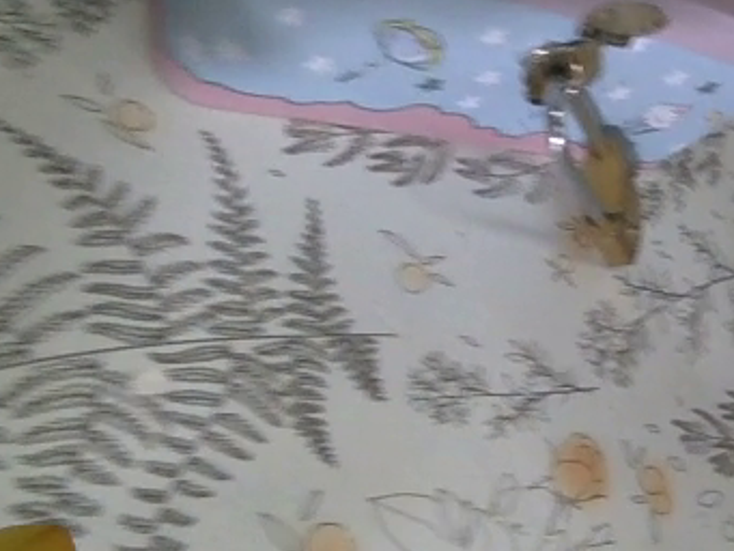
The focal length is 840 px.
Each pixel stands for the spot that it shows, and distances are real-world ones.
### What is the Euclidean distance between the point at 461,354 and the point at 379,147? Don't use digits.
Two inches.

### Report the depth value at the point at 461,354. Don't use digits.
Eight inches.

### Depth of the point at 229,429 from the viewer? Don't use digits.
Seven inches.

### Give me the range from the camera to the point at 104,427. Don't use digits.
Six inches.

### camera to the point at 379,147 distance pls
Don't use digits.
Nine inches.

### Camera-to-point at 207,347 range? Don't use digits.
Seven inches.

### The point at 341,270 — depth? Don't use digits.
Eight inches.

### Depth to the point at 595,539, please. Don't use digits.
Eight inches.

